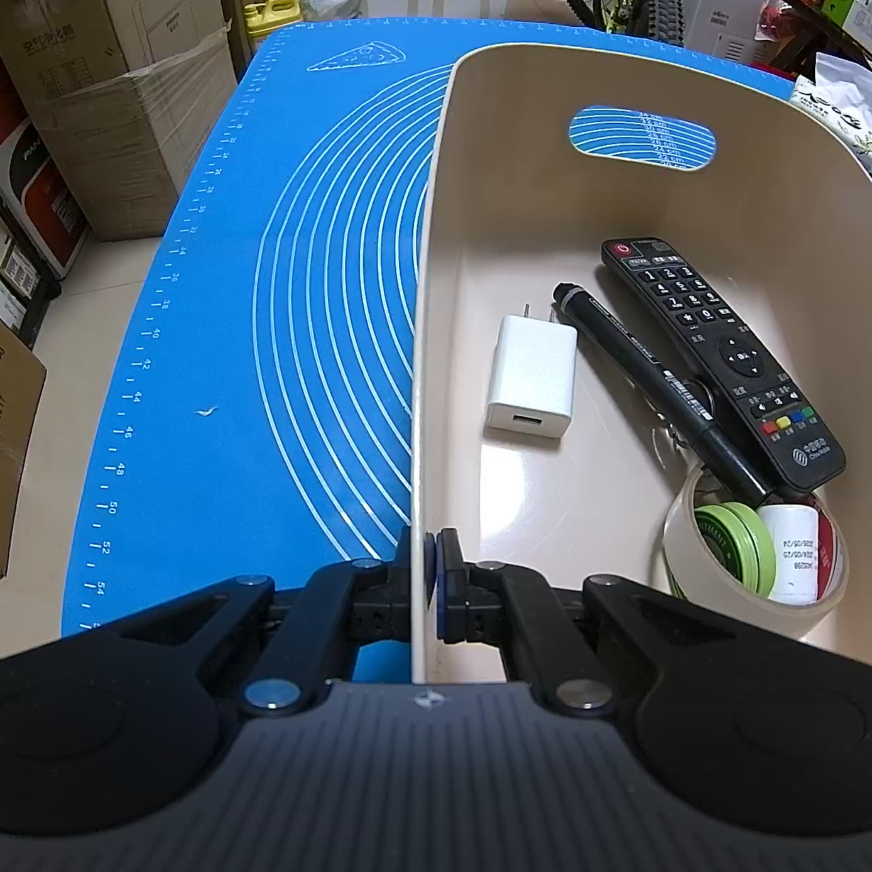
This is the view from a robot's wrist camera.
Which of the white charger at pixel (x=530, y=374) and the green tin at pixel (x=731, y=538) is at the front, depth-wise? green tin
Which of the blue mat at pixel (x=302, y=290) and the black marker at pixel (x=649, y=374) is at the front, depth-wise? black marker
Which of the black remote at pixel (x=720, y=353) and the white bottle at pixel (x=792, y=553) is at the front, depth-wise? white bottle
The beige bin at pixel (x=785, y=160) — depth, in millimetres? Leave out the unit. 212
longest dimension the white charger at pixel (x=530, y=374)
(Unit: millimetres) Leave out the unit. 51
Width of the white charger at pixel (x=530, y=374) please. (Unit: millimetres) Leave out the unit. 36
